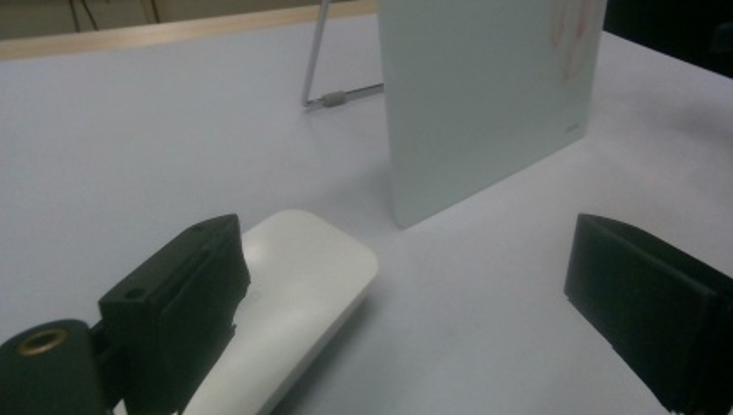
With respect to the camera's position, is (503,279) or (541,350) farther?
(503,279)

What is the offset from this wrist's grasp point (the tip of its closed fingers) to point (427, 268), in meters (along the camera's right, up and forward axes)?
(0.024, -0.026, 0.095)

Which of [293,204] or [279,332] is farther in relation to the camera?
[293,204]

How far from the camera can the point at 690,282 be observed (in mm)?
63

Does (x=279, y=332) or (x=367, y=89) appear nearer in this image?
(x=279, y=332)

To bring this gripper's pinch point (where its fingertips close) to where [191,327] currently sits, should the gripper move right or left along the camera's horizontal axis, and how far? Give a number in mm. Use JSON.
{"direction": "left", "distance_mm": 42}

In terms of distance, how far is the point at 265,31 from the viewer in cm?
39.9

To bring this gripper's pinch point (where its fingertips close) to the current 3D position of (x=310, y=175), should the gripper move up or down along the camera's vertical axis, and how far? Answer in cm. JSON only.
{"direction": "up", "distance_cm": 2.9}

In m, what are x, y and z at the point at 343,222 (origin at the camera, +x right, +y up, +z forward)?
(-0.014, -0.009, 0.226)

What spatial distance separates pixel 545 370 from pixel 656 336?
0.123 m

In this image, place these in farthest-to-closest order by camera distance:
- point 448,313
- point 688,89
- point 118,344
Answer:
point 688,89 > point 448,313 > point 118,344

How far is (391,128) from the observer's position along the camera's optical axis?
0.195 metres

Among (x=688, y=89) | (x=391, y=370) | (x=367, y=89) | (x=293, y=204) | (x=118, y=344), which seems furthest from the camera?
(x=688, y=89)

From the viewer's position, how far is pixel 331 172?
0.257 m

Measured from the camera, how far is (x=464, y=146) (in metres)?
0.235

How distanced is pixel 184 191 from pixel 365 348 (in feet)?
0.475

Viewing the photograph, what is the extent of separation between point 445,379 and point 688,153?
32.5cm

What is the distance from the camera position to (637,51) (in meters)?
0.503

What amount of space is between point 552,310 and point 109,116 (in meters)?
0.317

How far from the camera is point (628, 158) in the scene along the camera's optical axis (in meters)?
0.314

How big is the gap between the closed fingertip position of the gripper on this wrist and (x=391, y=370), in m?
0.085

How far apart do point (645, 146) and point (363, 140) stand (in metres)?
0.255

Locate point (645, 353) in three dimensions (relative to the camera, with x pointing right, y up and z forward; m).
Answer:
(0.053, -0.028, 0.071)

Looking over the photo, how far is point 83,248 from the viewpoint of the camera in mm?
193

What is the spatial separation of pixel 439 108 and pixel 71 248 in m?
0.209

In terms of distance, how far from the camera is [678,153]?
1.080 ft

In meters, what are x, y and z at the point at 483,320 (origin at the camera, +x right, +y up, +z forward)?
(0.059, -0.057, 0.190)
